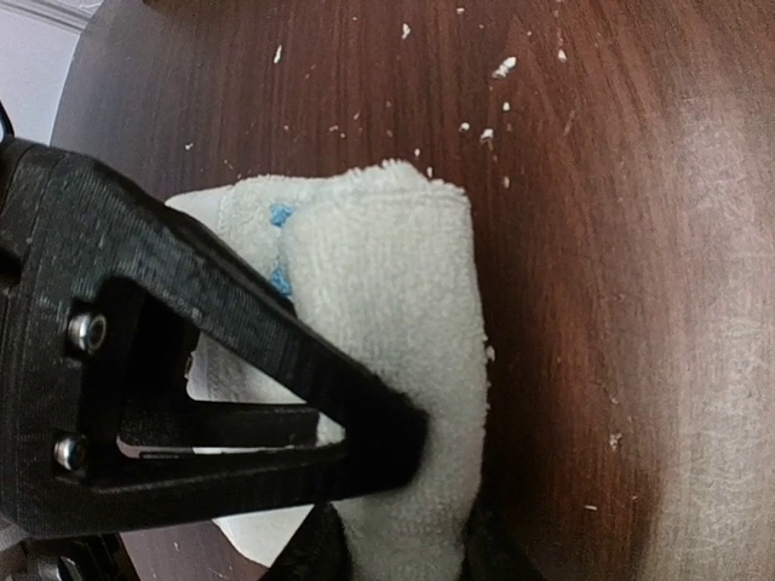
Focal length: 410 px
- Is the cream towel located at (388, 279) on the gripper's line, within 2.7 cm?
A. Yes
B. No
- B
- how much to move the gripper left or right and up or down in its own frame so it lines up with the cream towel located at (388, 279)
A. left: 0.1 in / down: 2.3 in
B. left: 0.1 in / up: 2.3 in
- B
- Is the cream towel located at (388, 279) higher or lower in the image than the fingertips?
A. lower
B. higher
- B
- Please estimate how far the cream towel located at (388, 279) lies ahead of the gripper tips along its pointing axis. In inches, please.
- 0.3 in
